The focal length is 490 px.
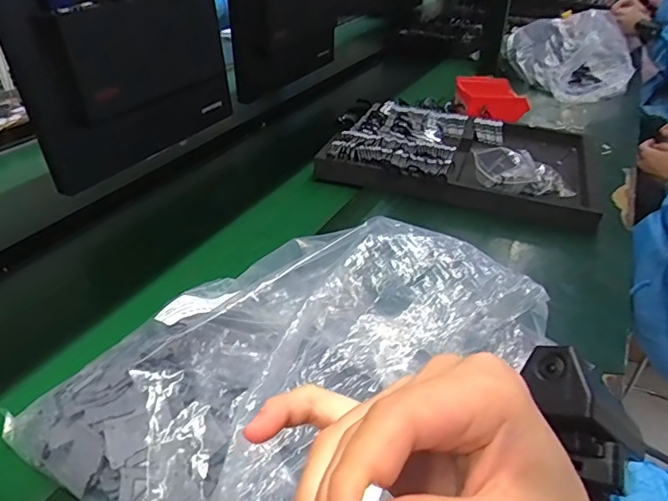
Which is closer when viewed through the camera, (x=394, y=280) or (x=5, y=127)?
(x=394, y=280)

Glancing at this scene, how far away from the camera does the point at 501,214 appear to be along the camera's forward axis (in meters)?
0.724

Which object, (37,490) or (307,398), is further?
(37,490)

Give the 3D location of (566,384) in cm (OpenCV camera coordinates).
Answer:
(8.9, 5.1, 18.9)

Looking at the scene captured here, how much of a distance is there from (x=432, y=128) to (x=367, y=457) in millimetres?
812

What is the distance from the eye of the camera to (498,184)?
0.734 metres

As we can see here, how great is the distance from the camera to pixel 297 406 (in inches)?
7.12

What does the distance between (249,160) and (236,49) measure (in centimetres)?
26.5

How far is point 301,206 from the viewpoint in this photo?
0.732 metres

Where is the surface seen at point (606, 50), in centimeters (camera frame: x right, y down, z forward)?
(72.1, -52.9, 130.6)

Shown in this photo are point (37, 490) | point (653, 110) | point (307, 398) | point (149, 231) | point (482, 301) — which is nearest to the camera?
point (307, 398)

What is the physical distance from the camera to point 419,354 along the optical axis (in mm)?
300

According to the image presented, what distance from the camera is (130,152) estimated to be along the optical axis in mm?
732

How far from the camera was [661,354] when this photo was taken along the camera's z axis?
3.154ft

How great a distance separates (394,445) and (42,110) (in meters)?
0.659

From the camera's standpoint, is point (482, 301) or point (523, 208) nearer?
point (482, 301)

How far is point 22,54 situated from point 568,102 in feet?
3.599

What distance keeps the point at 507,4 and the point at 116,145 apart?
3.029 feet

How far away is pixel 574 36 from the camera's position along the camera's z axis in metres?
1.162

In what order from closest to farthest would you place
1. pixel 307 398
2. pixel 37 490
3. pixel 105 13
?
pixel 307 398 → pixel 37 490 → pixel 105 13

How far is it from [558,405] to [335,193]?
0.605 metres

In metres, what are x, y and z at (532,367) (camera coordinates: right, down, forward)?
(0.081, 0.048, 0.201)

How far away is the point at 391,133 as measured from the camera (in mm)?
847
